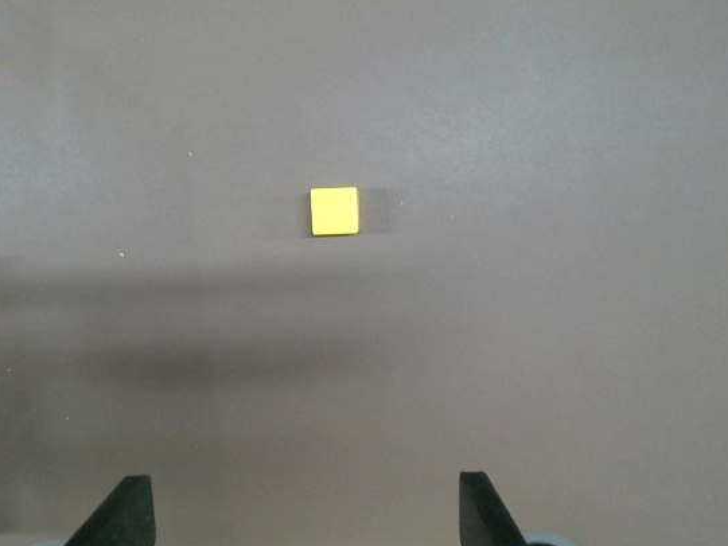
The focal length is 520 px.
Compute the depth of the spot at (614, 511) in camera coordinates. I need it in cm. Around 65.6 centimetres.
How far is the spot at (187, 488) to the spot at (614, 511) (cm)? Close to 55.5 centimetres.
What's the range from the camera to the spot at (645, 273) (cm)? It's about 61.1 centimetres away.
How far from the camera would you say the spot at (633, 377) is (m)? It's roughly 0.629 metres from the lens.
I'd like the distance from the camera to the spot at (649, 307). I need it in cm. The camera is 61.6 centimetres from the spot at (649, 307).
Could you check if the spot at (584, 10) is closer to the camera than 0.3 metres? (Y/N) N
